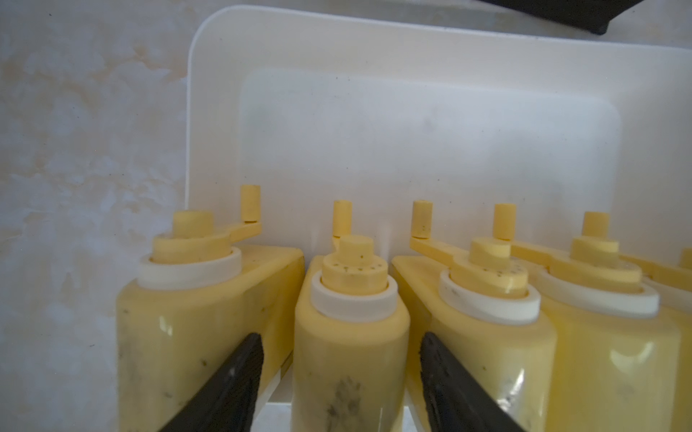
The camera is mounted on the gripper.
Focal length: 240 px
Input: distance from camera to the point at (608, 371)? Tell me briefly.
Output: The point at (608, 371) appears at a camera distance of 8.3cm.
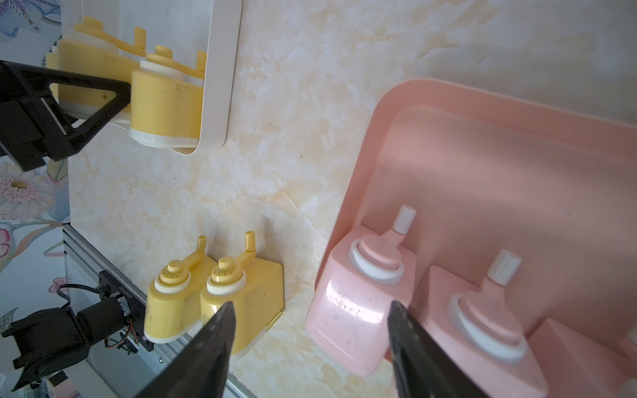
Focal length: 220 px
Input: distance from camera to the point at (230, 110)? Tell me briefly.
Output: The point at (230, 110) appears at a camera distance of 26.5cm.
